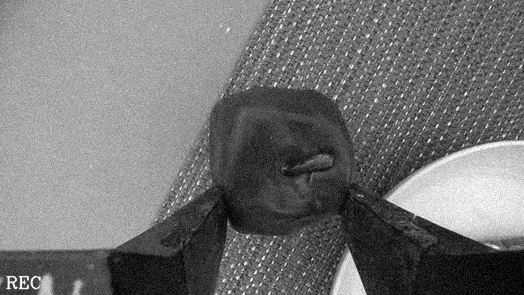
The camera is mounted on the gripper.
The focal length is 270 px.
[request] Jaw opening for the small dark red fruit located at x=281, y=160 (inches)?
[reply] 2.0 in
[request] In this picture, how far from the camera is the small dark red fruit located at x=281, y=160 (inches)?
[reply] 3.5 in
